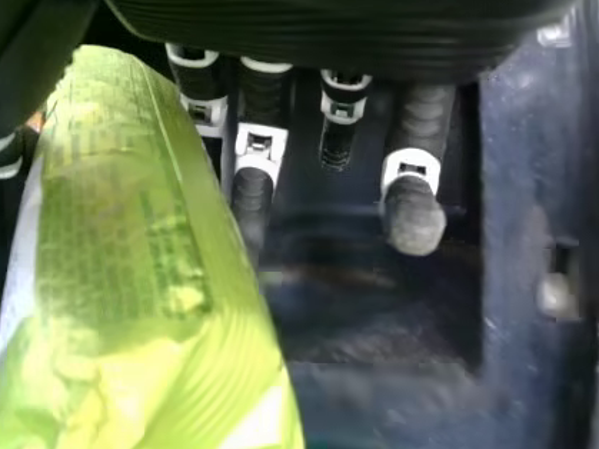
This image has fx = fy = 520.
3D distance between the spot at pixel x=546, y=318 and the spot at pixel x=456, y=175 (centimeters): 6.4
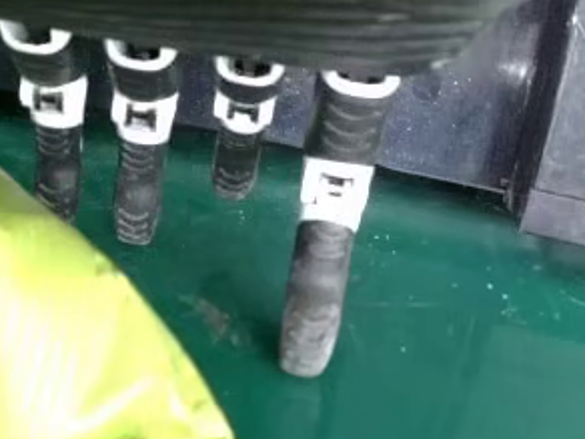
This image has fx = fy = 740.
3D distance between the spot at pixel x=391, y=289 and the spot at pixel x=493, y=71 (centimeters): 7.8
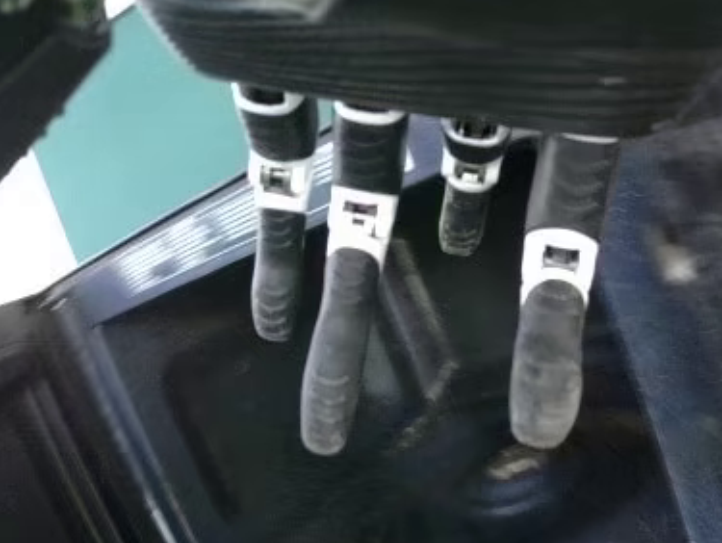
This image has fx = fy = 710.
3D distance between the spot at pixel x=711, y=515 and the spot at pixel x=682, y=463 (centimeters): 2.5
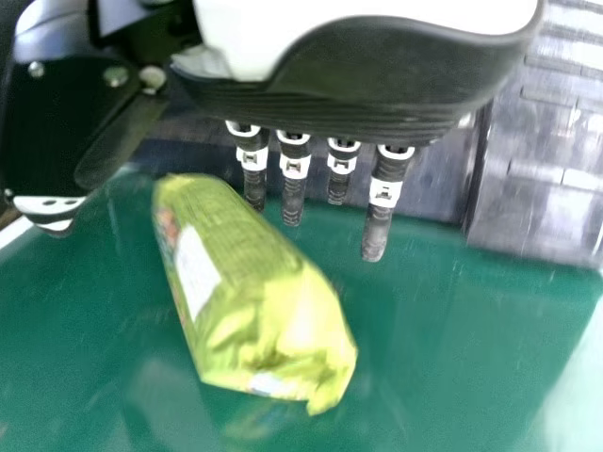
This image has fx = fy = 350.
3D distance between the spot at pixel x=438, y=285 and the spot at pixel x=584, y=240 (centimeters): 10.1
